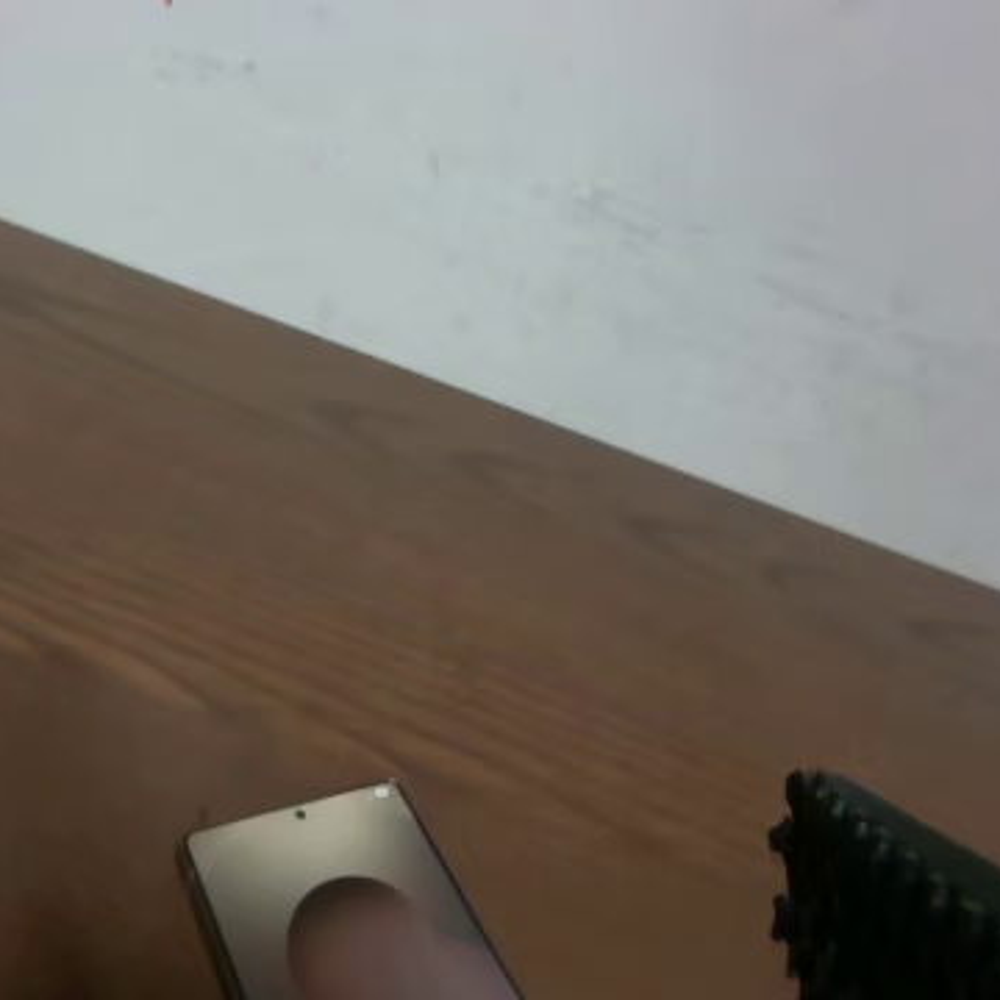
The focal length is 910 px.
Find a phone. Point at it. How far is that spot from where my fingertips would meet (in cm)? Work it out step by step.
Where the fingertips would meet: at (394, 821), depth: about 9.5 cm
Phone: at (334, 915), depth: about 25.5 cm
Forward = object depth - fingertip depth = 25.5 - 9.5 = 16.0 cm
Right of the fingertips: about -1.9 cm
Down from the fingertips: about 8.4 cm
Straight-line distance = sqrt(forward^2 + right^2 + down^2) = sqrt(16.0^2 + (-1.9)^2 + 8.4^2) = 18.2 cm
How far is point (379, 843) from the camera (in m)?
0.279
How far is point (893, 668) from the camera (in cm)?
51.5
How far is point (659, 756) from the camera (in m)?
0.377
